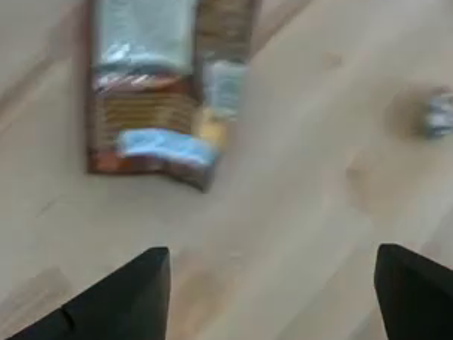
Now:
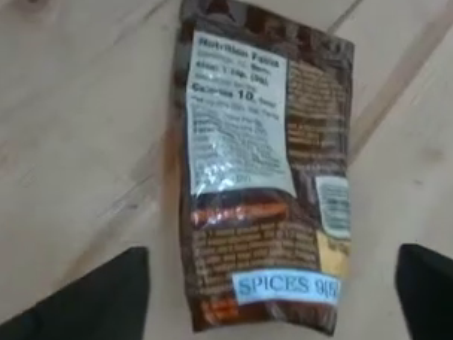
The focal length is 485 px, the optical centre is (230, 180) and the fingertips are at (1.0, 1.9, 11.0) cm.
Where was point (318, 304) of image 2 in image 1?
[192, 163]
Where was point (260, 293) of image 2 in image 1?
[144, 148]
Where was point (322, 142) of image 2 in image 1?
[227, 31]
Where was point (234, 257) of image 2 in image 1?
[127, 116]
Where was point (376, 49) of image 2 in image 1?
out of view
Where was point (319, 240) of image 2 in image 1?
[204, 112]
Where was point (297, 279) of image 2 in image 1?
[178, 141]
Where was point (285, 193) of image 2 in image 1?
[182, 70]
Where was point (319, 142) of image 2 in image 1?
[225, 31]
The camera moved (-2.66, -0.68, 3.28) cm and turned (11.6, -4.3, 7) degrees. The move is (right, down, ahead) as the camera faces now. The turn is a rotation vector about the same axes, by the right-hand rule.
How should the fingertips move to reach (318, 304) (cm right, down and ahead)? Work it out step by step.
Same point in image 1: (192, 163)
Lens distortion: small
With the camera's turn undone = (192, 163) rotated by (-11.6, 4.3, -7) degrees = (232, 264)
Disparity in x = 232 - 318 = -86 px
Pixels from centre = 232 - 230 = 2 px
Depth = (focal length * move right - pixels from centre * move ahead) / disparity = (485 * (-2.66) - 2 * 3.28) / (-86) = (-1290.1 - 6.56) / (-86) = -1296.66 / (-86) = 15.1 cm
Right of the camera = (x - centre x) * depth / focal length = (318 - 230) * 15.1 / 485 = 2.7 cm
Down from the camera = (y - centre y) * depth / focal length = (304 - 180) * 15.1 / 485 = 3.9 cm
From the fingertips = (right, down, depth) - fingertips = (2.7, 3.9, 15.1) - (1.0, 1.9, 11.0) = (1.7, 2.0, 4.1) cm
Between the fingers? no
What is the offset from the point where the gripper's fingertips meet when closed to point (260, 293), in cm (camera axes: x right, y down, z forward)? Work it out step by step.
Same point in image 1: (144, 148)
Lens distortion: small
With the camera's turn undone = (144, 148) rotated by (-11.6, 4.3, -7) degrees = (183, 255)
Disparity in x = 183 - 260 = -77 px
Pixels from centre = 183 - 230 = -47 px
Depth = (focal length * move right - pixels from centre * move ahead) / disparity = (485 * (-2.66) - (-47) * 3.28) / (-77) = (-1290.1 - (-154.16)) / (-77) = -1135.94 / (-77) = 14.8 cm
Right of the camera = (x - centre x) * depth / focal length = (260 - 230) * 14.8 / 485 = 0.9 cm
Down from the camera = (y - centre y) * depth / focal length = (293 - 180) * 14.8 / 485 = 3.4 cm
From the fingertips = (right, down, depth) - fingertips = (0.9, 3.4, 14.8) - (1.0, 1.9, 11.0) = (-0.1, 1.5, 3.8) cm
Between the fingers? no
